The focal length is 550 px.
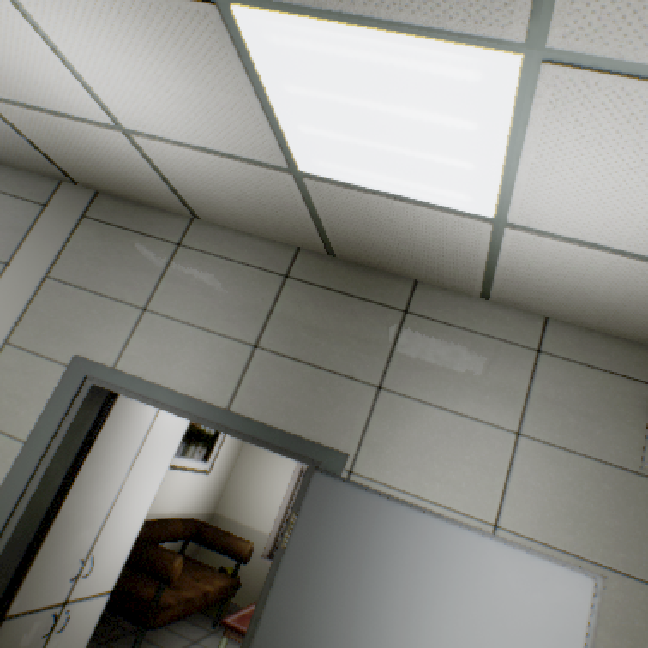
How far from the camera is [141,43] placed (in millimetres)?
2096

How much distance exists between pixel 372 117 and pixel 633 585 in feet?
8.36

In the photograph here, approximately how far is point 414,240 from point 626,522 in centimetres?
180

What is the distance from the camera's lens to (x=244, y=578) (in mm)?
7932

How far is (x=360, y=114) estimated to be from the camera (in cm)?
197

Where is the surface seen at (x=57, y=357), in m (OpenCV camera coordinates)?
(-1.67, 0.18, 3.74)

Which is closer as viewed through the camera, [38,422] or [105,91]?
[105,91]

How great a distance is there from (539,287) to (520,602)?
57.4 inches

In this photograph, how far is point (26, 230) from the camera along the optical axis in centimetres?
410

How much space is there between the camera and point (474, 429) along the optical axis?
3066 mm

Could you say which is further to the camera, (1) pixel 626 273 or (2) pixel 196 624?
(2) pixel 196 624

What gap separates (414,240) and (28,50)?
6.56 ft

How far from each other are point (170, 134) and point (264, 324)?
4.21 ft

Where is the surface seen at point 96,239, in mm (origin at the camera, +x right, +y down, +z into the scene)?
(-1565, -618, 3970)

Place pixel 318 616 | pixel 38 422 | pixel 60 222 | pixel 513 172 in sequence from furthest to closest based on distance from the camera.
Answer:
pixel 60 222 > pixel 38 422 > pixel 318 616 > pixel 513 172

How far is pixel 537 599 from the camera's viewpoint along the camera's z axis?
7.84 ft

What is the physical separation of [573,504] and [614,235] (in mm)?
1506

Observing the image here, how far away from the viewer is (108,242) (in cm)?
394

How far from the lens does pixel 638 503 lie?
2.79 m

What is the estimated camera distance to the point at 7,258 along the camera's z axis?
4054 millimetres

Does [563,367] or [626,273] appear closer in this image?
[626,273]

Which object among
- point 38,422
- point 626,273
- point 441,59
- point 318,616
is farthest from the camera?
point 38,422

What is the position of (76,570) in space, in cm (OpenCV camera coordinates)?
(-172, 170, 432)
